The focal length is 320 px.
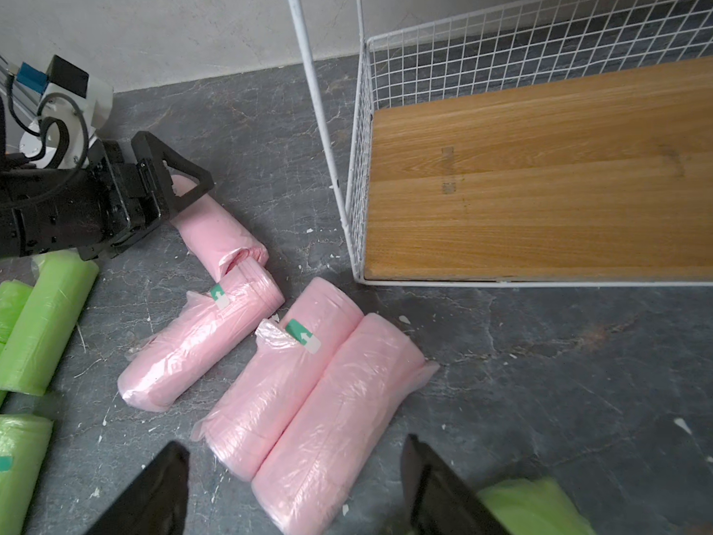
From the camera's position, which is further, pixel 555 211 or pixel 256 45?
pixel 256 45

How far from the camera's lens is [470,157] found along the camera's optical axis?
0.32m

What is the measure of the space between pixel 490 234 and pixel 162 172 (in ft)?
0.86

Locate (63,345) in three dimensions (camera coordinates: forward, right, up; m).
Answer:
(0.282, -0.299, -0.074)

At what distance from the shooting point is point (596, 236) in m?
0.27

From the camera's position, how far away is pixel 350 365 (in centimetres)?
20.7

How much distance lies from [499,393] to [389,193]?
0.570 ft

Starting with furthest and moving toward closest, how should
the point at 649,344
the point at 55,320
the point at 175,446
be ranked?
the point at 55,320 > the point at 649,344 > the point at 175,446

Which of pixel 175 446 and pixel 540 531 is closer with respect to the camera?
pixel 175 446

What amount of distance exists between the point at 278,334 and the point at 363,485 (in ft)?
0.36

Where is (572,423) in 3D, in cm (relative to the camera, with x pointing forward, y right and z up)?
(22.6, 13.0, -9.0)

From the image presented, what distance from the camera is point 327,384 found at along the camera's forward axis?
0.21m

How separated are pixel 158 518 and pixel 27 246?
0.21 metres

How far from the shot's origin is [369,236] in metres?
0.29

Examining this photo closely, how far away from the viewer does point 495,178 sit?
30.1 cm

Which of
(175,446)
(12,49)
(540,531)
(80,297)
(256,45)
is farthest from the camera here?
(12,49)

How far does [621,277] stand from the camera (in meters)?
0.25

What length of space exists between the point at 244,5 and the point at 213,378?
0.43 metres

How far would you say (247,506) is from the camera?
21.7 cm

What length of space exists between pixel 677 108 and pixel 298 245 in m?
0.32

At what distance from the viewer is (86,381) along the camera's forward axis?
27.4 centimetres

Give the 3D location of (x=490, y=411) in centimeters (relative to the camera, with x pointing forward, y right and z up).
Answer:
(23.2, 8.6, -8.9)

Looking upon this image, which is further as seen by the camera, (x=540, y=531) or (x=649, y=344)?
(x=649, y=344)
